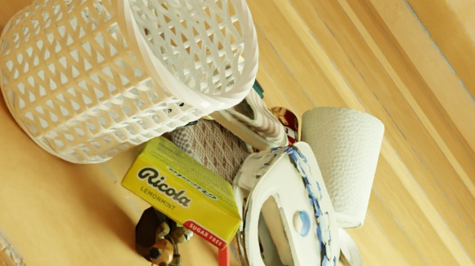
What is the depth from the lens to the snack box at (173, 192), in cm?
80.7
